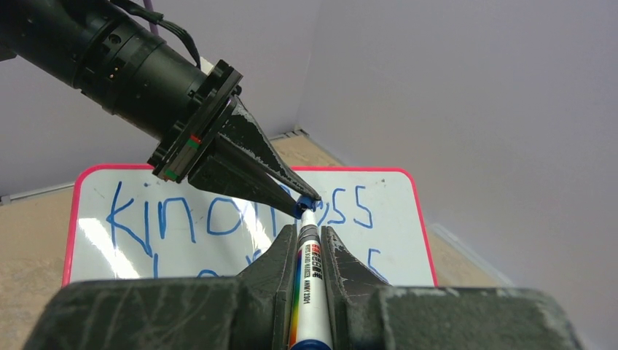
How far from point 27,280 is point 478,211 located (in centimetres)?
72.6

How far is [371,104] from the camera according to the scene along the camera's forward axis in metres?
0.732

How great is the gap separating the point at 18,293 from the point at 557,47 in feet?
2.654

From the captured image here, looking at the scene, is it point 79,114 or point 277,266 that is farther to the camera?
point 79,114

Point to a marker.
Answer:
[307, 292]

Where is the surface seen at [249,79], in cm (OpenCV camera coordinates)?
(-15.5, -23.7, 74.8)

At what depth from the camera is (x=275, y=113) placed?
0.864 metres

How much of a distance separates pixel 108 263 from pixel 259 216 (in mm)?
155

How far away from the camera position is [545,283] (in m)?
0.555

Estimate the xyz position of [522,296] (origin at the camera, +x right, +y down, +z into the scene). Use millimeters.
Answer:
(23, 13, 35)

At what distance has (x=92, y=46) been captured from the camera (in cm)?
17.2

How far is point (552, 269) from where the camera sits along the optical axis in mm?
542

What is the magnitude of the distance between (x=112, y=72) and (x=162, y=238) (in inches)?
7.75

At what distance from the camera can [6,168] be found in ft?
1.721

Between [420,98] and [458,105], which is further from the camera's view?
[420,98]

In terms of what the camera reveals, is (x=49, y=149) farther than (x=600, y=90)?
Yes

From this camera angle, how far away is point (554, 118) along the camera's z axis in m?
0.487

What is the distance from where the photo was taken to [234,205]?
365 millimetres
